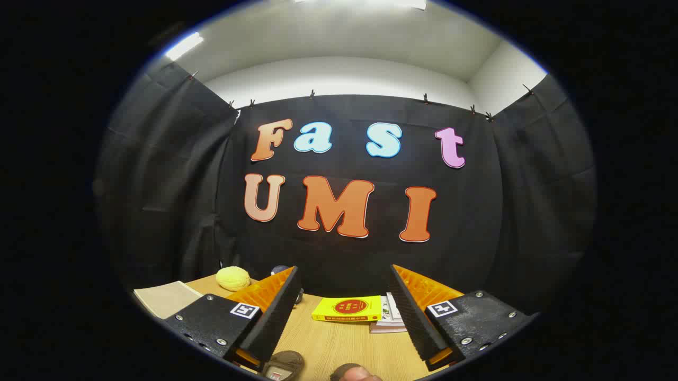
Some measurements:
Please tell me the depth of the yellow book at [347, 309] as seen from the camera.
Close to 20 inches.
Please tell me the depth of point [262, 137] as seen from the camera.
Close to 40 inches.
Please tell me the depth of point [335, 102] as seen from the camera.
Close to 39 inches.
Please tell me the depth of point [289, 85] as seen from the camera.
Close to 46 inches.
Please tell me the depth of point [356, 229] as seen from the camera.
Close to 32 inches.
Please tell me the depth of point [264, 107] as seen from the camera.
Close to 43 inches.
